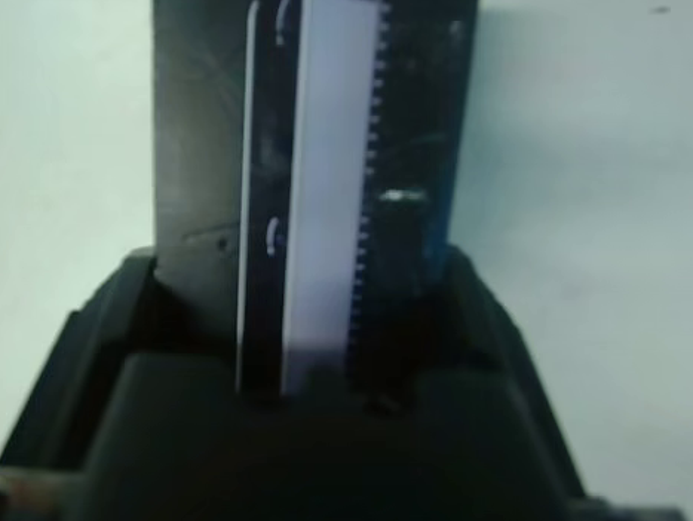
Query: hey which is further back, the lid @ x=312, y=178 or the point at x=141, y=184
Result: The point at x=141, y=184 is deeper.
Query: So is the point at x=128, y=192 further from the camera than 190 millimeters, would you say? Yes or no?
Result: No
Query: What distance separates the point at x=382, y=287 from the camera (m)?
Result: Around 0.087 meters.
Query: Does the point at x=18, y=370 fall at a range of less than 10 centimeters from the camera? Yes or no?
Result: No
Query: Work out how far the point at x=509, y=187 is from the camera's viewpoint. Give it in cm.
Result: It's roughly 14.2 centimeters from the lens.
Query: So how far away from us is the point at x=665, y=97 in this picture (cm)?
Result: That's 13.2 centimeters.
